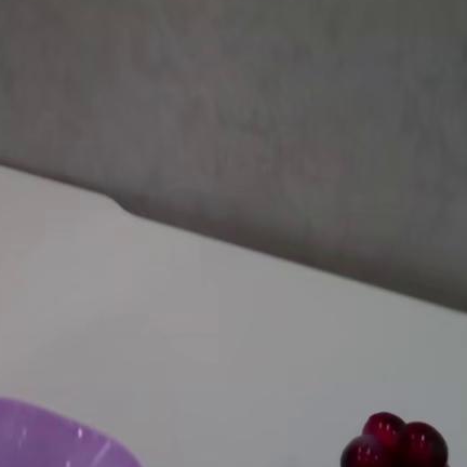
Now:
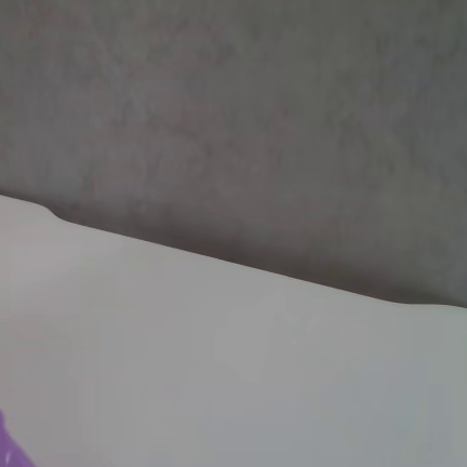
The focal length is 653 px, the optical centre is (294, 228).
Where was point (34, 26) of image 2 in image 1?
[103, 18]
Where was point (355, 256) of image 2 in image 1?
[427, 261]
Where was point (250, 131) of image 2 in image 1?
[323, 132]
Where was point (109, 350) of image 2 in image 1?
[195, 364]
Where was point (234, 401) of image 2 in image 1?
[324, 424]
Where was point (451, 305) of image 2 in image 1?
out of view
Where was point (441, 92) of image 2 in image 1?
out of view
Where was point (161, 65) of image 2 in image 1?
[234, 62]
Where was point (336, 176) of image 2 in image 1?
[412, 181]
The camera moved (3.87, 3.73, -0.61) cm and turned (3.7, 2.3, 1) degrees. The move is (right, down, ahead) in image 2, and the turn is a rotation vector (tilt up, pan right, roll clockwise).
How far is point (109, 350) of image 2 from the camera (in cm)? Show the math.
In image 1: (195, 364)
Lens distortion: small
Without the rotation = (195, 364) rotated by (-3.7, -2.3, -1) degrees = (169, 412)
Shift in y = 412 - 350 = 62 px
Pixels from centre = 412 - 228 = 184 px
Depth = (focal length × move down - pixels from centre × move ahead) / shift = (653 × 3.73 - 184 × (-0.61)) / 62 = (2435.69 - (-112.24)) / 62 = 2547.93 / 62 = 41.1 cm
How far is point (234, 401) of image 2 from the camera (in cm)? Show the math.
In image 1: (324, 424)
Lens distortion: small
Without the rotation = (324, 424) rotated by (-3.7, -2.3, -1) degrees = (302, 470)
Shift in y = 470 - 401 = 69 px
Pixels from centre = 470 - 228 = 242 px
Depth = (focal length × move down - pixels from centre × move ahead) / shift = (653 × 3.73 - 242 × (-0.61)) / 69 = (2435.69 - (-147.62)) / 69 = 2583.31 / 69 = 37.4 cm
